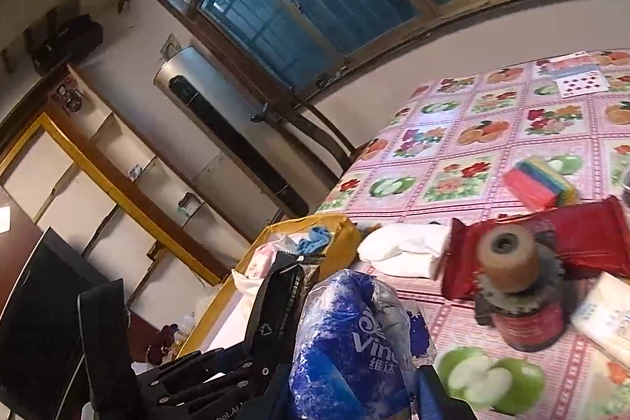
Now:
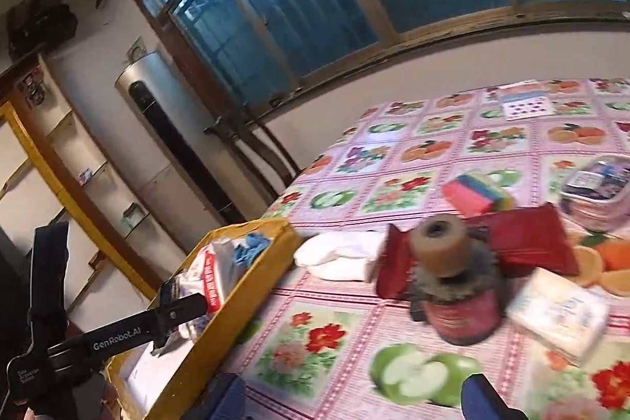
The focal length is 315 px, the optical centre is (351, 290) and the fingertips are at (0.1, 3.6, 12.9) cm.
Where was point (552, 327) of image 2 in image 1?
[613, 338]
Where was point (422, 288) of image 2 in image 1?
[489, 299]
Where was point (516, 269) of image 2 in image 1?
[580, 271]
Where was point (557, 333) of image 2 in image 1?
[618, 345]
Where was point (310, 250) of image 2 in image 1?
[373, 245]
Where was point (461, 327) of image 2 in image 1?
[527, 336]
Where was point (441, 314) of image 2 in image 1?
[508, 324]
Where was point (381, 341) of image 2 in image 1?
[447, 343]
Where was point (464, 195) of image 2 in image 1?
[526, 186]
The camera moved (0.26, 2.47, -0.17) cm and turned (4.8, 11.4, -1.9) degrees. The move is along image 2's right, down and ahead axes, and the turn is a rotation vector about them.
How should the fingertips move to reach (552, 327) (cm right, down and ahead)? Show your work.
Match in image 1: (613, 338)
Lens distortion: too large to triangulate
Depth by eye ≈ 16.9 cm
Right of the camera ≈ 12.7 cm
Down from the camera ≈ 2.3 cm
From the fingertips = (right, down, depth) − fingertips = (12.7, 2.3, 16.9) − (0.1, 3.6, 12.9) = (12.6, -1.3, 4.0) cm
Between the fingers? no
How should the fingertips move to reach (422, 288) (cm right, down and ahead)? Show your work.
Match in image 1: (489, 299)
Lens distortion: small
With the camera's turn undone = (489, 299) rotated by (-4.8, -11.4, 1.9) degrees = (419, 328)
Parallax in y = 328 − 288 = 40 px
Pixels from centre = 328 − 290 = 38 px
Depth = (focal length × move down − pixels from centre × move ahead) / parallax = (315 × 2.47 − 38 × (-0.17)) / 40 = (778.05 − (-6.46)) / 40 = 784.51 / 40 = 19.6 cm
Right of the camera = (x − centre x) × depth / focal length = (422 − 351) × 19.6 / 315 = 4.4 cm
Down from the camera = (y − centre y) × depth / focal length = (288 − 290) × 19.6 / 315 = -0.1 cm
From the fingertips = (right, down, depth) − fingertips = (4.4, -0.1, 19.6) − (0.1, 3.6, 12.9) = (4.3, -3.7, 6.7) cm
Between the fingers? no
